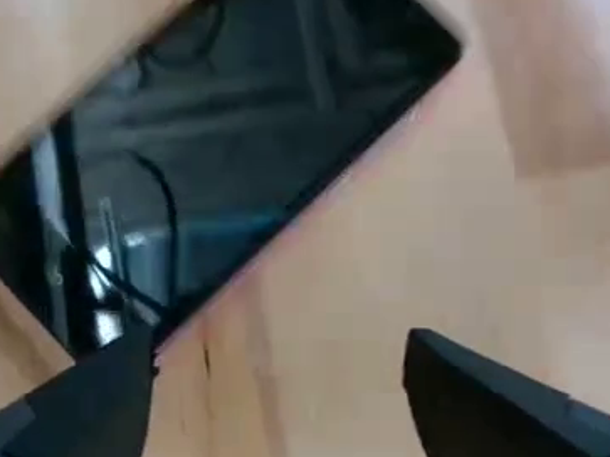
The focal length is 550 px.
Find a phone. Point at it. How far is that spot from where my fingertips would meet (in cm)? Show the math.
Where the fingertips would meet: at (295, 360), depth: about 10.9 cm
Phone: at (123, 215), depth: about 16.1 cm
Ahead = object depth - fingertip depth = 16.1 - 10.9 = 5.2 cm
Right of the fingertips: about -4.5 cm
Down from the fingertips: about -3.3 cm
Distance = sqrt(ahead^2 + right^2 + down^2) = sqrt(5.2^2 + (-4.5)^2 + (-3.3)^2) = 7.6 cm
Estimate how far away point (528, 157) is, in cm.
17.0
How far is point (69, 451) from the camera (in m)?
0.065
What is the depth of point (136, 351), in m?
0.094
